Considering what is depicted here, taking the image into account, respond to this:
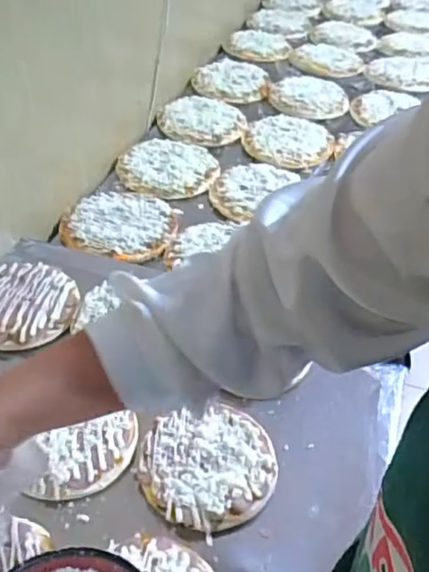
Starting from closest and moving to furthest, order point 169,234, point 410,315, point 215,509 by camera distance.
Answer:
1. point 410,315
2. point 215,509
3. point 169,234

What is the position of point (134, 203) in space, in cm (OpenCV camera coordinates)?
(-15.4, -15.8, 110.1)

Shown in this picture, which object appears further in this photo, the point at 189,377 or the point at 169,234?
the point at 169,234

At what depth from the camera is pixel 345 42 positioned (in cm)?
190.1

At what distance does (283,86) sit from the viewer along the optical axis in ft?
5.08

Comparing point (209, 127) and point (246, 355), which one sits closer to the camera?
point (246, 355)

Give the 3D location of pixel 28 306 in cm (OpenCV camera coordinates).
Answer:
(-25.0, 2.8, 76.0)

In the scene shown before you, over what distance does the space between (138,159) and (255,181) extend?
9.87 inches

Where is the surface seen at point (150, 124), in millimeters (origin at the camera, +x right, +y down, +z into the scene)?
(-159, -397, 1420)

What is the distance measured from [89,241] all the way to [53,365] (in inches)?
25.92

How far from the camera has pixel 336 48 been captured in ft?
6.08

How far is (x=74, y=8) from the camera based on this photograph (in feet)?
3.84

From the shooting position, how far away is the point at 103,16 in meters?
1.22

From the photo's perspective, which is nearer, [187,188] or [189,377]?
[189,377]

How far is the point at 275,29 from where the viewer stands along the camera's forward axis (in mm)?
1917

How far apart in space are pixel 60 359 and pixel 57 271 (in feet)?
1.56

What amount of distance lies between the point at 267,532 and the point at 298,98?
1.19m

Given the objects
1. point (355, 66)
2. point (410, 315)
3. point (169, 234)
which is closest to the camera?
point (410, 315)

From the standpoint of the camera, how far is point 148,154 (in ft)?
3.99

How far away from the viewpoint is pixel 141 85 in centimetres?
137.2

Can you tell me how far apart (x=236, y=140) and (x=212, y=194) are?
26.9cm

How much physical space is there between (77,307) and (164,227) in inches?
12.68

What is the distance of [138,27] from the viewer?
1.29 meters
